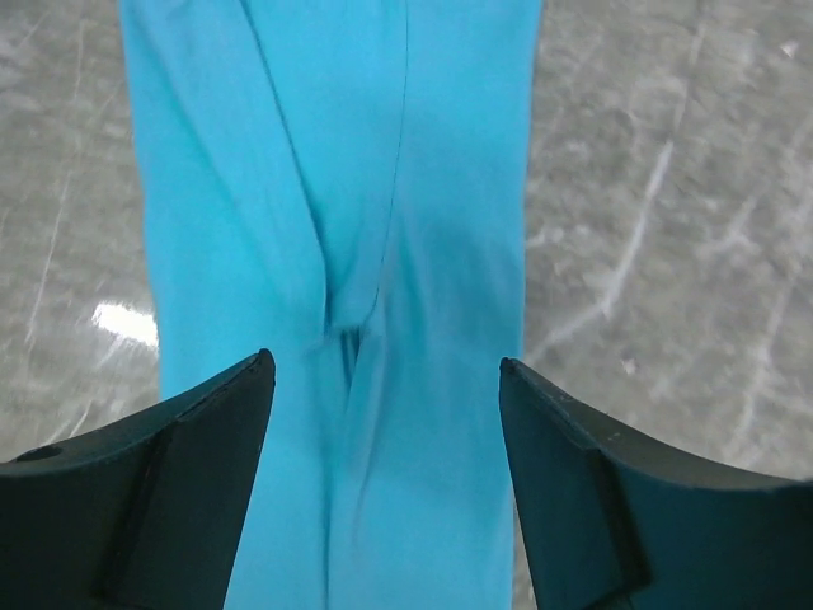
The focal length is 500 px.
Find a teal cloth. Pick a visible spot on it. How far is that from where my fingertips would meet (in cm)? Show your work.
Where the fingertips would meet: at (384, 367), depth ≈ 14.9 cm
Teal cloth: at (332, 149), depth ≈ 24.8 cm
Forward = object depth − fingertip depth = 24.8 − 14.9 = 9.9 cm
Right of the fingertips ≈ -3.0 cm
Down from the fingertips ≈ -9.7 cm
Straight-line distance = √(forward² + right² + down²) = √(9.9² + (-3.0)² + (-9.7)²) = 14.2 cm
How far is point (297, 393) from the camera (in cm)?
26.8
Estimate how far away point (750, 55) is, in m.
0.268
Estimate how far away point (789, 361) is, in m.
0.309
